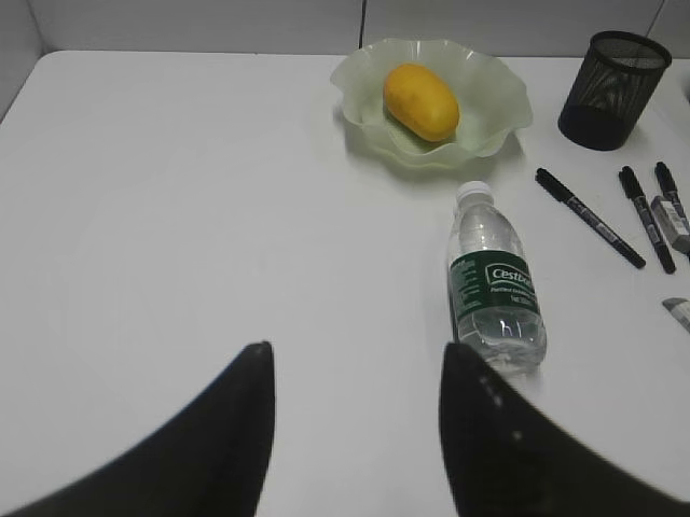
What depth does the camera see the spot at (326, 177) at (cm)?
52.8
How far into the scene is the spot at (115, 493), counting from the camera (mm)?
65
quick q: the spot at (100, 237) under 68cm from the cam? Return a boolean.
True
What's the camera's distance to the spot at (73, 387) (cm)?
36.3
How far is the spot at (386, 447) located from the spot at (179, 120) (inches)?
16.0
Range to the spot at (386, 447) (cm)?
34.8
